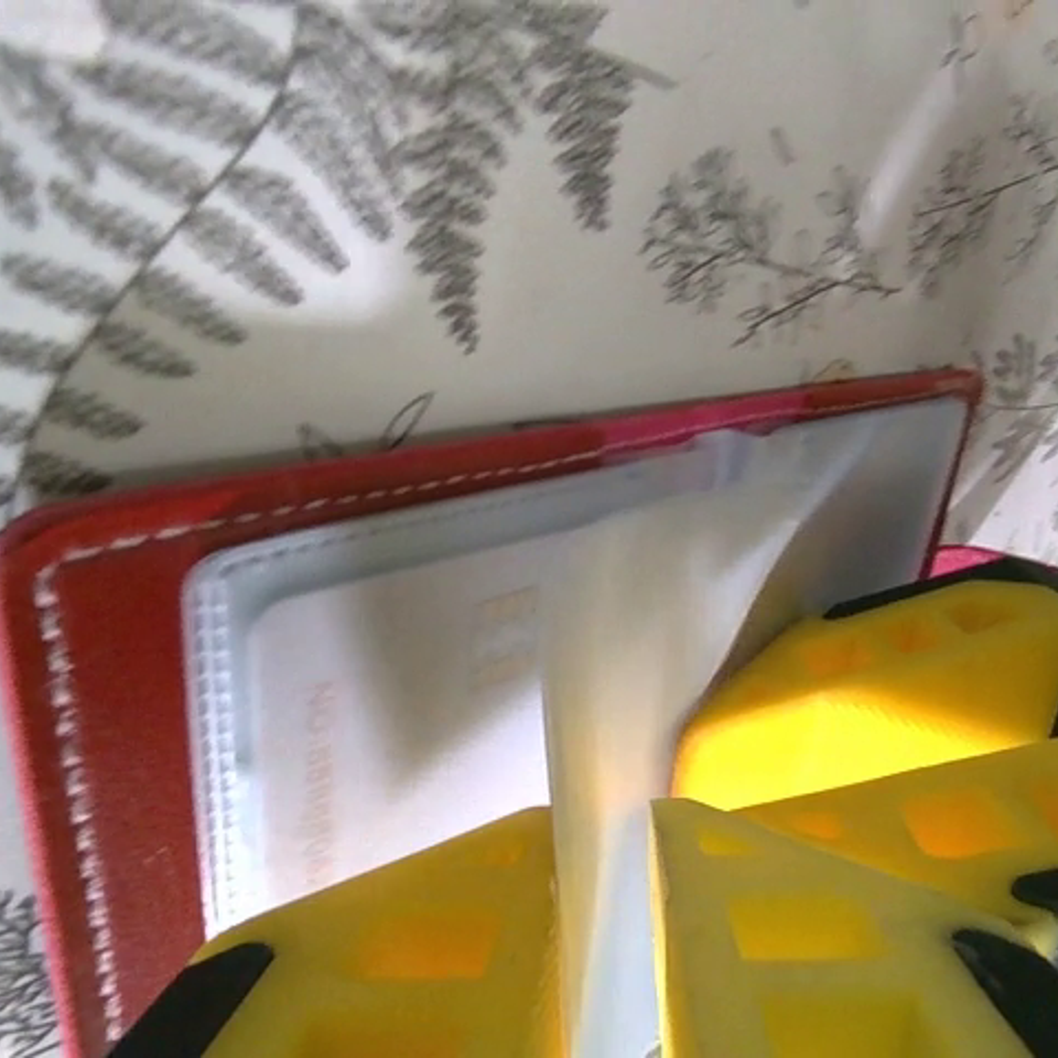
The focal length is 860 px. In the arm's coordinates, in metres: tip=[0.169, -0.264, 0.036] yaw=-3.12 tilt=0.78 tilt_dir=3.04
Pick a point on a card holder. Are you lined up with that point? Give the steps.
Card holder: pixel (106, 640)
Spot straight below the gripper: (506, 758)
Error right in the image: about -0.034 m
Error up in the image: about 0.036 m
Image right, in the arm's axes = (cos(yaw), sin(yaw)) = (cos(-3.12), sin(-3.12)) = (-1.000, -0.022)
Image up, in the arm's axes = (-sin(yaw), cos(yaw)) = (0.022, -1.000)
Move = error right * image right + error up * image up = -0.034 * (-1.000, -0.022) + 0.036 * (0.022, -1.000) = (0.035, -0.035) m
Target = tip + move = (0.169, -0.264) + (0.035, -0.035) = (0.204, -0.299) m
Length of the move = sqrt(0.035^2 + (-0.035)^2) = 0.049 m
Lined up (within 0.02 m)? 0.049 >= 0.02, so no
